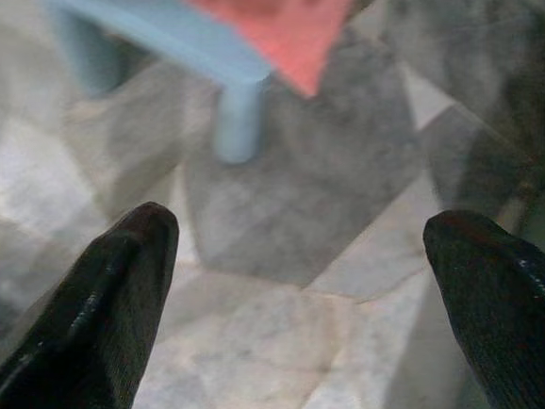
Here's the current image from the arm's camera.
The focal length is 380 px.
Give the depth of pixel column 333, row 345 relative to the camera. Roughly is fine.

Roughly 67 centimeters.

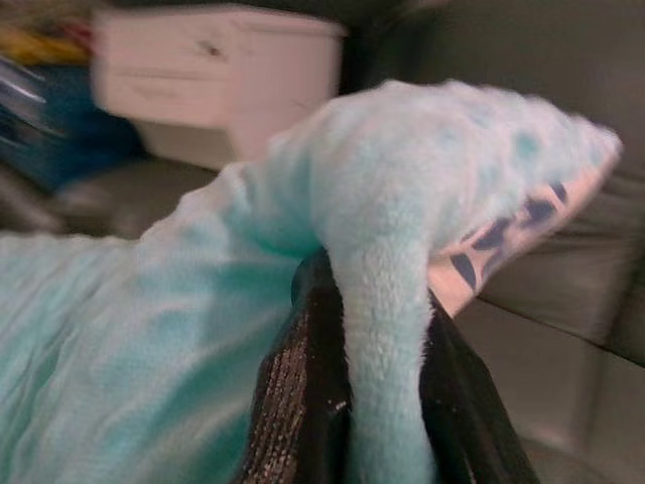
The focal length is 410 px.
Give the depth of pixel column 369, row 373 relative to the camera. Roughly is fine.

Roughly 6 centimeters.

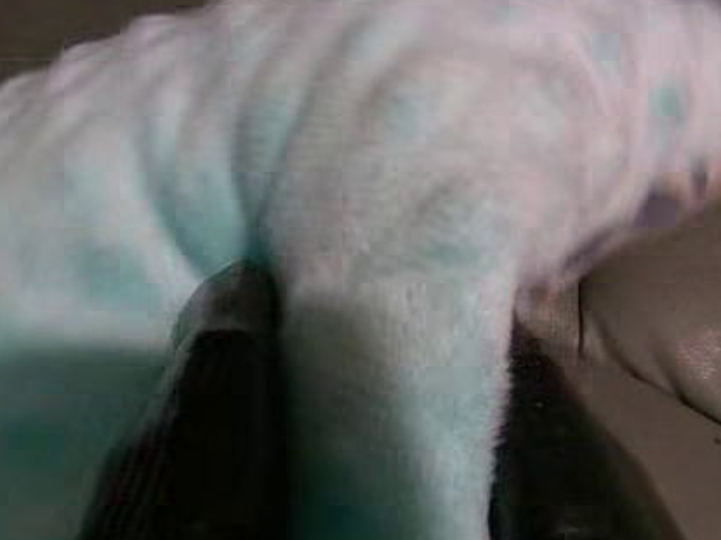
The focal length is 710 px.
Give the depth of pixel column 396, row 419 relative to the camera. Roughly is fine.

Roughly 7 centimeters.

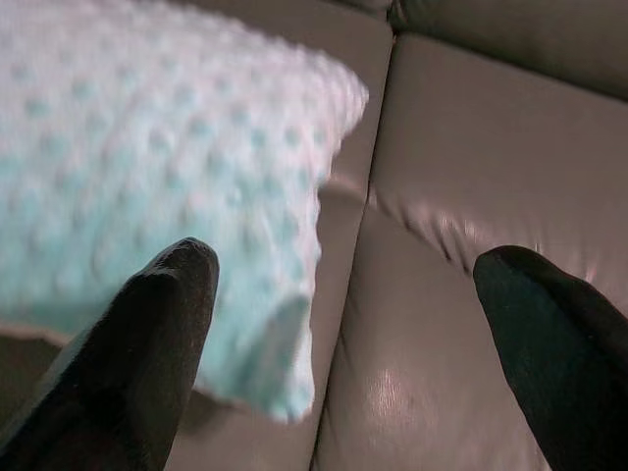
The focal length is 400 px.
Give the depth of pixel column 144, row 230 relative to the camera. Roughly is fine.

Roughly 14 centimeters.

